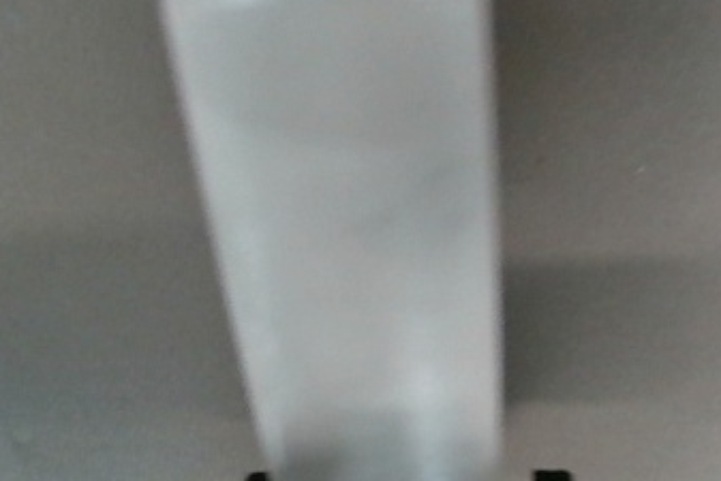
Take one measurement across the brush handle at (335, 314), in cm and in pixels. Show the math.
Real span ≈ 4.0 cm
Endpoints: (232, 318), (497, 308)
Apparent span = √((497 − 232)² + (318 − 308)²) = 265 px
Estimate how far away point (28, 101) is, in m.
0.15
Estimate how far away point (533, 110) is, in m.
0.15
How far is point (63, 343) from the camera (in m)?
0.18
